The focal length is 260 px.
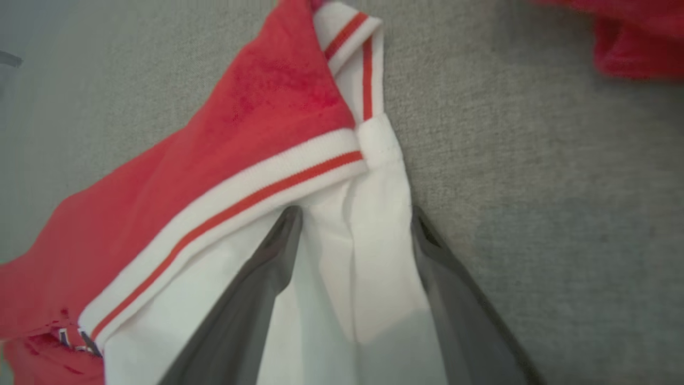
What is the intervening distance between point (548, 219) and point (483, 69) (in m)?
0.05

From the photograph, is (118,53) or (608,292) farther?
(118,53)

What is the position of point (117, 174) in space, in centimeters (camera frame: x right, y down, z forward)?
(-13.5, -1.0, 15.6)

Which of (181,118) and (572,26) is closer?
(572,26)

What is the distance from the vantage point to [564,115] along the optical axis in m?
0.07

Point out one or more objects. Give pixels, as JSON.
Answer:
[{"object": "white sleeve", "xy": [342, 278]}, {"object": "red cloth", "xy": [636, 37]}]

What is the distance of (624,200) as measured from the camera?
0.06 metres

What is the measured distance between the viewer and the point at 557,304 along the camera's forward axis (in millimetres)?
69

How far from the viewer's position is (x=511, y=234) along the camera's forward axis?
2.97 inches

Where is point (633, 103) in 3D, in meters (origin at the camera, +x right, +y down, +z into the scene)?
(0.073, -0.022, 0.063)

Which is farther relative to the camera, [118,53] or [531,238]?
[118,53]

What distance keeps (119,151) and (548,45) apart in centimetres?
21.7

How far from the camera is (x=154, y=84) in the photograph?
0.498 feet

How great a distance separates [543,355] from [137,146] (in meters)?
0.21

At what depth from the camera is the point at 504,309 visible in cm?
7.5

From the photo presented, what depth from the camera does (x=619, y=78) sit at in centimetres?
6.5

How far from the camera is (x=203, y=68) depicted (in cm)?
13.3

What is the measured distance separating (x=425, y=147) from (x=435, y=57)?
0.100 feet
